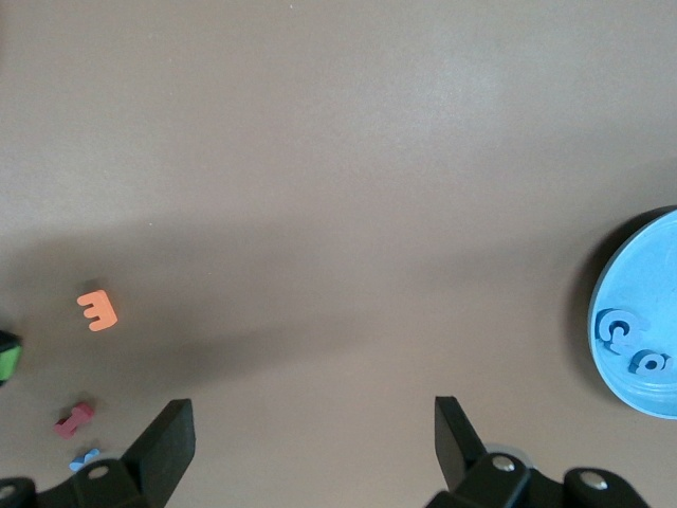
Question: The spot at (54, 330) — depth in meters? Digits only.
Answer: 0.339

Question: At which pixel can you see a red letter, and how far away, in meters?
Answer: (75, 419), 0.347 meters

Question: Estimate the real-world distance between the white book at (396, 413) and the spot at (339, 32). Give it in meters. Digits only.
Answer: No white book visible

